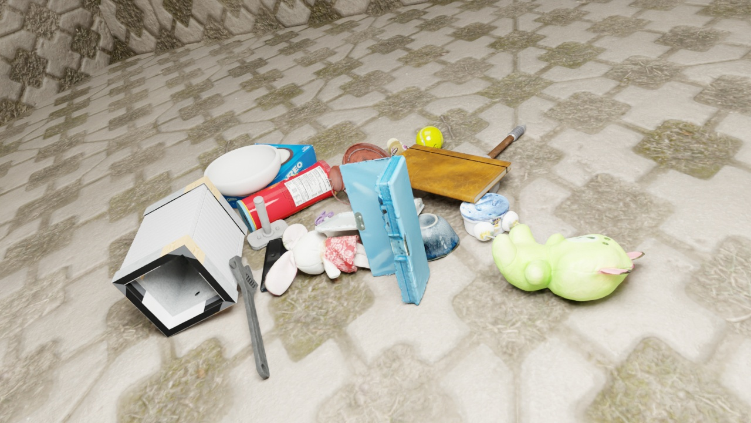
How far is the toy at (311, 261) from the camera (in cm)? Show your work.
Edge pixels: (264, 280), (364, 249)
Actual span across the view ~ 19.1 cm
Span in pixels = sqrt((364 - 264)**2 + (280 - 249)**2) = 105 px
Focal length ~ 540 px
Depth = focal length * actual span / span in pixels = 540 * 19.1 / 105 = 98.2 cm
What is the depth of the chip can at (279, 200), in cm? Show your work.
Edge pixels: (239, 212), (330, 168)
Actual span across the view ~ 22.3 cm
Span in pixels = sqrt((330 - 239)**2 + (212 - 168)**2) = 101 px
Depth = focal length * actual span / span in pixels = 540 * 22.3 / 101 = 119.2 cm
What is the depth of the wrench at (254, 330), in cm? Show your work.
Edge pixels: (237, 256), (268, 377)
Actual span across the view ~ 21.0 cm
Span in pixels = sqrt((268 - 237)**2 + (377 - 256)**2) = 125 px
Depth = focal length * actual span / span in pixels = 540 * 21.0 / 125 = 90.7 cm
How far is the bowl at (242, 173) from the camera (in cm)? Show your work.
Edge pixels: (212, 184), (280, 156)
Actual span across the view ~ 16.8 cm
Span in pixels = sqrt((280 - 212)**2 + (184 - 156)**2) = 74 px
Depth = focal length * actual span / span in pixels = 540 * 16.8 / 74 = 122.6 cm
